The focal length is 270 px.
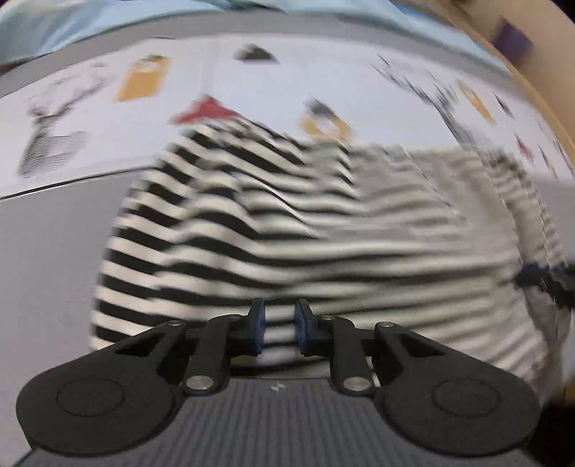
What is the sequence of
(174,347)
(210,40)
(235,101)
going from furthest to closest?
1. (210,40)
2. (235,101)
3. (174,347)

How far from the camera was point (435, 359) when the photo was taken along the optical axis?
0.204ft

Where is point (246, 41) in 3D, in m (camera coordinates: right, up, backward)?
(-0.059, 0.337, -0.354)

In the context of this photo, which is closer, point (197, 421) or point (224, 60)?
point (197, 421)

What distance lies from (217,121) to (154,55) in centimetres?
22.5

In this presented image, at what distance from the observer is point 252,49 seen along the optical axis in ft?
1.125

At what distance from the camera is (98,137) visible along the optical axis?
241mm

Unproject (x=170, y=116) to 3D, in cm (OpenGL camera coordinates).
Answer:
(-12.7, 14.4, -26.3)

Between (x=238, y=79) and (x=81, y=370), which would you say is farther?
(x=238, y=79)

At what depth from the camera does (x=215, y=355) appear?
0.232 feet

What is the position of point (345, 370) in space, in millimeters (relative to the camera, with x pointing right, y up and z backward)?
(17, -34, -64)

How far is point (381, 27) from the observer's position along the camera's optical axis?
0.476 metres

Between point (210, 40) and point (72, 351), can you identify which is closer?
point (72, 351)

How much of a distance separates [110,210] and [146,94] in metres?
0.176

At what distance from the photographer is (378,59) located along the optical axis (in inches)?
15.12

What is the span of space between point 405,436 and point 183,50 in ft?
1.602

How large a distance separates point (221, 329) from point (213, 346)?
1.2 cm

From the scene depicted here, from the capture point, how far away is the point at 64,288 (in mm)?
175

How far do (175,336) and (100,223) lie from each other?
186 millimetres

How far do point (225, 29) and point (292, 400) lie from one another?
0.548 metres

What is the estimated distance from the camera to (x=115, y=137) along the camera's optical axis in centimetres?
24.3

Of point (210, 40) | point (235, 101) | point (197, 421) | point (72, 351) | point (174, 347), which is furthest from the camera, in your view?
point (210, 40)

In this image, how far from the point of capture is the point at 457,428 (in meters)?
0.037
